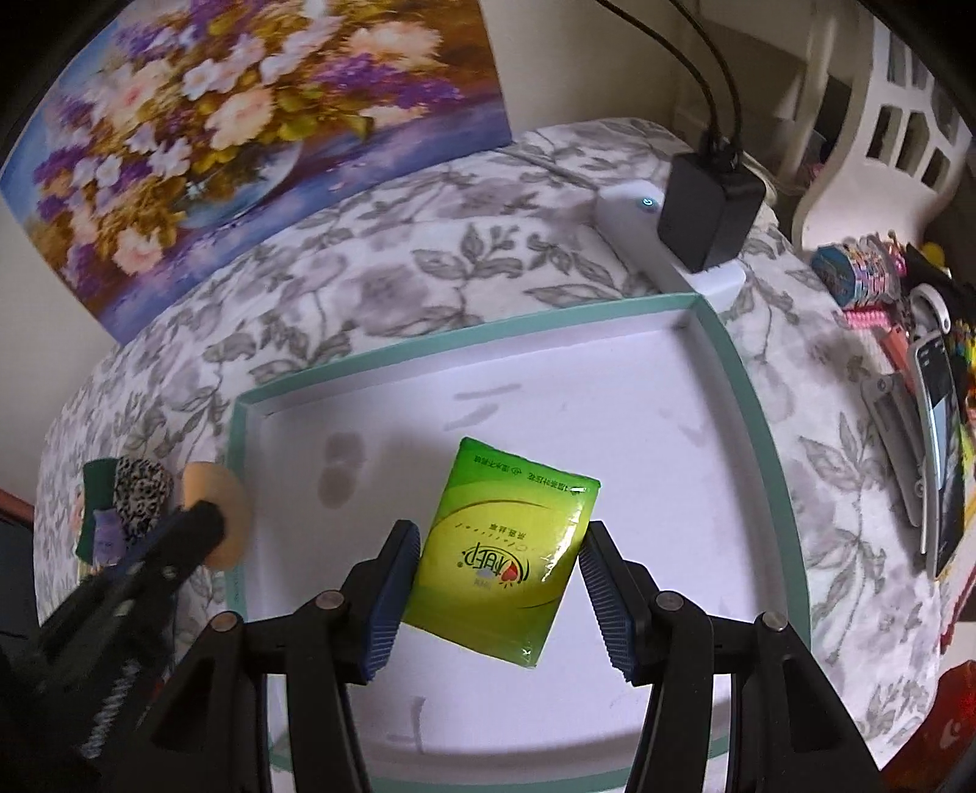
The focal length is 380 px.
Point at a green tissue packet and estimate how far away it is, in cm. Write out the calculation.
Position in the image: (513, 518)
Opposite edges: (431, 529), (568, 577)
Apparent size = sqrt((568 - 431)^2 + (577 - 529)^2) = 145 px
True size: about 4.4 cm
Depth = focal length * true size / apparent size = 380 * 4.4 / 145 = 11.5 cm
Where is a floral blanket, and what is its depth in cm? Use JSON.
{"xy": [489, 235], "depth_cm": 25.3}
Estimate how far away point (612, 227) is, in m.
0.229
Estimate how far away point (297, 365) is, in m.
0.239
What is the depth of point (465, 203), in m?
0.274
